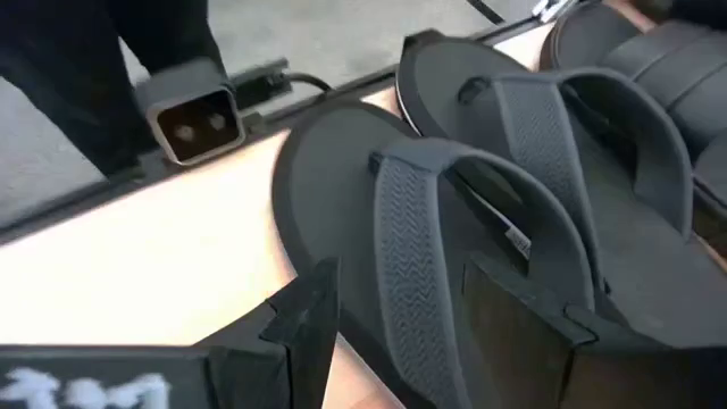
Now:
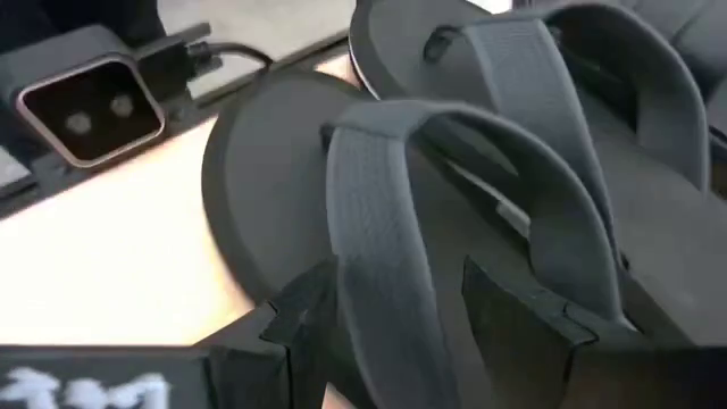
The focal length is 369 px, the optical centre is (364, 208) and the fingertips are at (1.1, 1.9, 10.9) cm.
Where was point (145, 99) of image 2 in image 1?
[233, 117]
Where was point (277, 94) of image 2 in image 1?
[335, 121]
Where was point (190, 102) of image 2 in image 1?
[260, 119]
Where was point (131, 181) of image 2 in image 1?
[214, 179]
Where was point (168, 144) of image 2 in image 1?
[244, 152]
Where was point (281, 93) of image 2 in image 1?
[338, 120]
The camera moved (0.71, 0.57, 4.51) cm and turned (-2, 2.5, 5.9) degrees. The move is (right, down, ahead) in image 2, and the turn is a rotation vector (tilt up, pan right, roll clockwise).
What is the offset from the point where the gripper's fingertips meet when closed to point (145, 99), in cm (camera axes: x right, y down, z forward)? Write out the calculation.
Same point in image 1: (233, 117)
Lens distortion: small
With the camera's turn undone = (233, 117) rotated by (2, -2.5, -5.9) degrees = (204, 117)
Disparity in x = 204 − 145 = 59 px
Pixels from centre = 204 − 364 = -160 px
Depth = (focal length × move right − pixels from centre × move ahead) / disparity = (369 × 0.71 − (-160) × 4.51) / 59 = (261.99 − (-721.6)) / 59 = 983.59 / 59 = 16.7 cm
Right of the camera = (x − centre x) × depth / focal length = (145 − 364) × 16.7 / 369 = -9.9 cm
Down from the camera = (y − centre y) × depth / focal length = (99 − 208) × 16.7 / 369 = -4.9 cm
From the fingertips = (right, down, depth) − fingertips = (-9.9, -4.9, 16.7) − (1.1, 1.9, 10.9) = (-11.0, -6.8, 5.8) cm
Between the fingers? no
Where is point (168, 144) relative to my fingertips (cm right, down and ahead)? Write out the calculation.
Same point in image 1: (244, 152)
Lens distortion: small
With the camera's turn undone = (244, 152) rotated by (2, -2.5, -5.9) degrees = (219, 152)
Disparity in x = 219 − 168 = 51 px
Pixels from centre = 219 − 364 = -145 px
Depth = (focal length × move right − pixels from centre × move ahead) / disparity = (369 × 0.71 − (-145) × 4.51) / 51 = (261.99 − (-653.95)) / 51 = 915.94 / 51 = 18.0 cm
Right of the camera = (x − centre x) × depth / focal length = (168 − 364) × 18.0 / 369 = -9.6 cm
Down from the camera = (y − centre y) × depth / focal length = (144 − 208) × 18.0 / 369 = -3.1 cm
From the fingertips = (right, down, depth) − fingertips = (-9.6, -3.1, 18.0) − (1.1, 1.9, 10.9) = (-10.7, -5.0, 7.1) cm
Between the fingers? no
